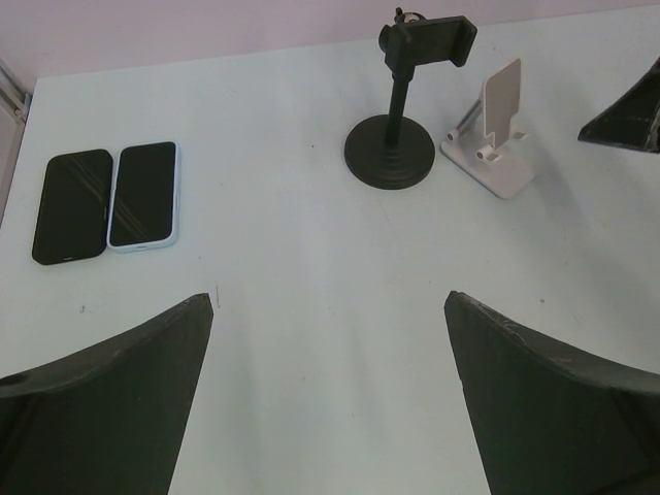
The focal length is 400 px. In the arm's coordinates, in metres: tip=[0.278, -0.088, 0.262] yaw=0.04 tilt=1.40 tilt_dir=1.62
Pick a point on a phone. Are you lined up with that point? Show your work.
Phone: pixel (145, 180)
Where the gripper would land if lowered straight down: (334, 406)
Offset right in the image ≈ -0.223 m
Offset up in the image ≈ 0.249 m
Image right, in the arm's axes = (cos(yaw), sin(yaw)) = (cos(0.04), sin(0.04)) = (0.999, 0.040)
Image up, in the arm's axes = (-sin(yaw), cos(yaw)) = (-0.040, 0.999)
Move = offset right * image right + offset up * image up = -0.223 * (0.999, 0.040) + 0.249 * (-0.040, 0.999) = (-0.233, 0.240) m
Goal = tip + move = (0.278, -0.088) + (-0.233, 0.240) = (0.045, 0.152) m
Distance to move = sqrt((-0.233)^2 + 0.240^2) = 0.334 m
Lined up (within 0.02 m)? 0.334 >= 0.02, so no
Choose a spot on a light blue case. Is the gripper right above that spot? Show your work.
Light blue case: pixel (163, 242)
Where the gripper would land if lowered straight down: (334, 406)
Offset right in the image ≈ -0.187 m
Offset up in the image ≈ 0.167 m
Image right, in the arm's axes = (cos(yaw), sin(yaw)) = (cos(0.04), sin(0.04)) = (0.999, 0.040)
Image up, in the arm's axes = (-sin(yaw), cos(yaw)) = (-0.040, 0.999)
Move = offset right * image right + offset up * image up = -0.187 * (0.999, 0.040) + 0.167 * (-0.040, 0.999) = (-0.193, 0.159) m
Goal = tip + move = (0.278, -0.088) + (-0.193, 0.159) = (0.085, 0.071) m
Distance to move = sqrt((-0.193)^2 + 0.159^2) = 0.250 m
Lined up (within 0.02 m)? 0.250 >= 0.02, so no
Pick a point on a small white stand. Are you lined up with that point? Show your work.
Small white stand: pixel (482, 154)
Where the gripper would land if lowered straight down: (334, 406)
Offset right in the image ≈ 0.183 m
Offset up in the image ≈ 0.291 m
Image right, in the arm's axes = (cos(yaw), sin(yaw)) = (cos(0.04), sin(0.04)) = (0.999, 0.040)
Image up, in the arm's axes = (-sin(yaw), cos(yaw)) = (-0.040, 0.999)
Move = offset right * image right + offset up * image up = 0.183 * (0.999, 0.040) + 0.291 * (-0.040, 0.999) = (0.171, 0.298) m
Goal = tip + move = (0.278, -0.088) + (0.171, 0.298) = (0.449, 0.210) m
Distance to move = sqrt(0.171^2 + 0.298^2) = 0.344 m
Lined up (within 0.02 m)? 0.344 >= 0.02, so no
